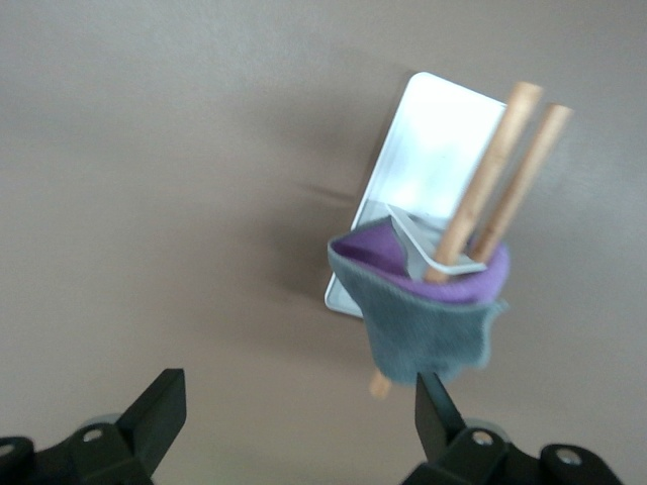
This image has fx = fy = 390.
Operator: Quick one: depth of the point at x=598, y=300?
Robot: 0.439 meters
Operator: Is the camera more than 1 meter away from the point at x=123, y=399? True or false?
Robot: False
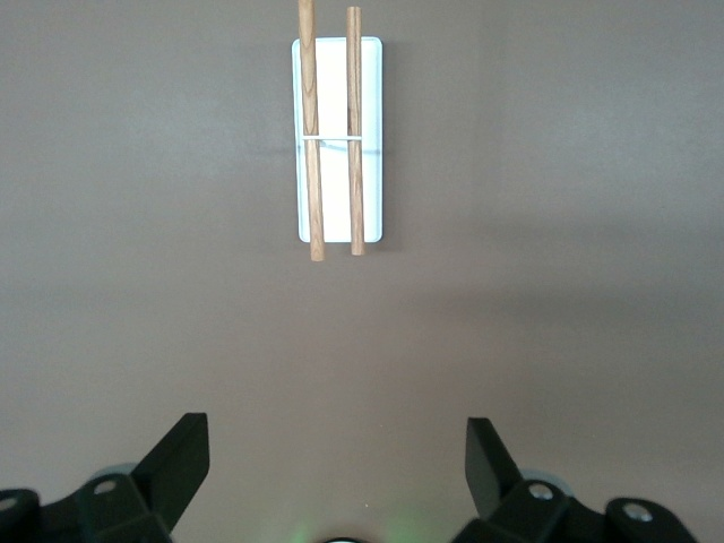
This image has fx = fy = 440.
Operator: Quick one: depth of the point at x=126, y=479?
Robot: 0.109 meters
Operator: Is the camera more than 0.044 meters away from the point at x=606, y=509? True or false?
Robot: True
